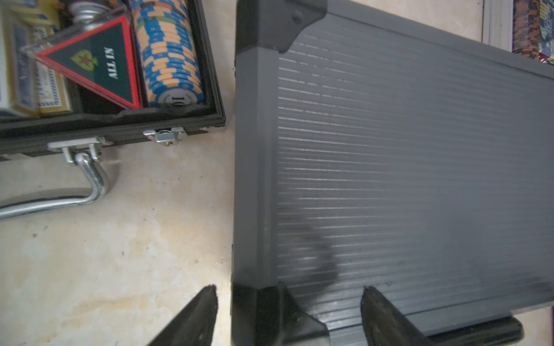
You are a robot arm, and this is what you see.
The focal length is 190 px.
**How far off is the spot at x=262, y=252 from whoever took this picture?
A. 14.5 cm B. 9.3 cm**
B. 9.3 cm

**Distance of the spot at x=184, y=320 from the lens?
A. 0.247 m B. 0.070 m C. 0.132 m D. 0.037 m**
B. 0.070 m

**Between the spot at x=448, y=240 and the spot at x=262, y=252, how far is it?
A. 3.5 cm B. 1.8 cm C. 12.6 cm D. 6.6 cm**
C. 12.6 cm

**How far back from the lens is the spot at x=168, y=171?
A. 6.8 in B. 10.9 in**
A. 6.8 in

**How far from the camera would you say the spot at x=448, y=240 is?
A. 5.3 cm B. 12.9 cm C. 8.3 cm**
B. 12.9 cm

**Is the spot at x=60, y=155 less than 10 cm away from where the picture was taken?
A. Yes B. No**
B. No

